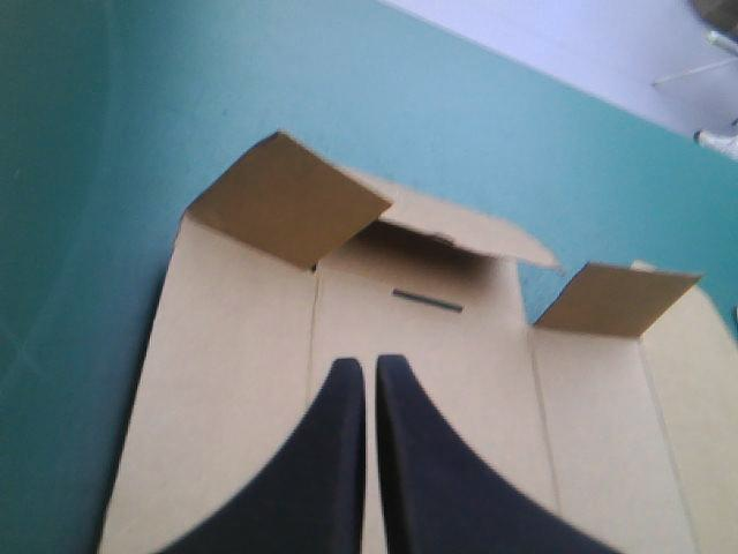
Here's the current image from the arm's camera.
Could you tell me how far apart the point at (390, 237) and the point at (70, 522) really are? approx. 26.8 cm
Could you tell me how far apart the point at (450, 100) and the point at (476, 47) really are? approx. 11.6 cm
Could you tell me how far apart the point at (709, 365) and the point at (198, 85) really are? approx. 50.2 cm
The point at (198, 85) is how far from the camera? approx. 43.4 cm
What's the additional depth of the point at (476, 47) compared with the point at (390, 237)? approx. 20.6 cm
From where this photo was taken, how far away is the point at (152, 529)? approx. 26.6 cm
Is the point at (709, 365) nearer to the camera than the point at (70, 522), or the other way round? the point at (70, 522)
